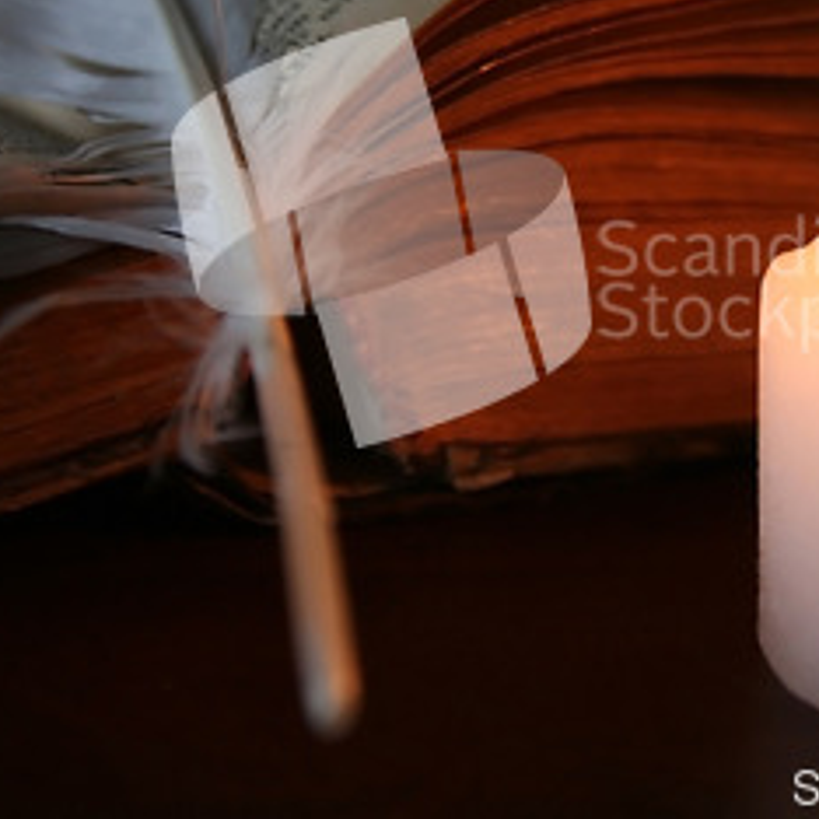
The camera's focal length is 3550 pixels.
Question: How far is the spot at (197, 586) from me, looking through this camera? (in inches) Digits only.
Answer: 14.7

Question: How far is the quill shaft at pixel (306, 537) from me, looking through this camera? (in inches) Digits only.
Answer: 11.5

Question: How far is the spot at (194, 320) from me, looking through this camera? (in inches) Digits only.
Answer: 14.9

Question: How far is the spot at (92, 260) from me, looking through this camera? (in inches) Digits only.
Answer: 14.7

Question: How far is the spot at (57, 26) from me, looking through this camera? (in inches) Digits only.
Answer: 17.0

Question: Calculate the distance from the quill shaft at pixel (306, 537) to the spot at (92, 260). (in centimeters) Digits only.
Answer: 8.9

